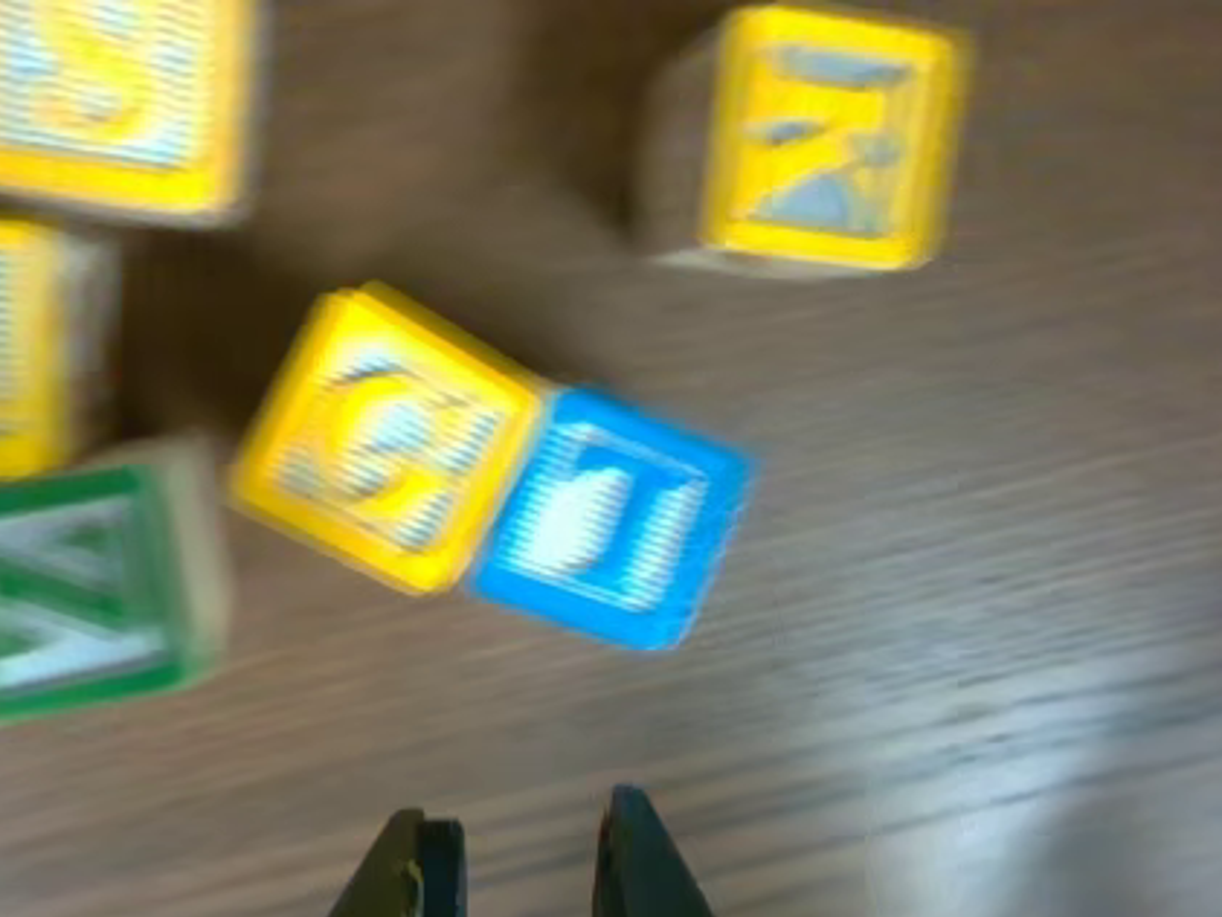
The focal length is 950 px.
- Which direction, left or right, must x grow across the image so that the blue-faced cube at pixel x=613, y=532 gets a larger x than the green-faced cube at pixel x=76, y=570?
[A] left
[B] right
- B
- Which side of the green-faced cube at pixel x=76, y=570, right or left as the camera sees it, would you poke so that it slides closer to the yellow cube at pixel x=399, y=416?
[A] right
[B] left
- B
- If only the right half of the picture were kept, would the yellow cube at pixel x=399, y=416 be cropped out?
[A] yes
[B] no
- A
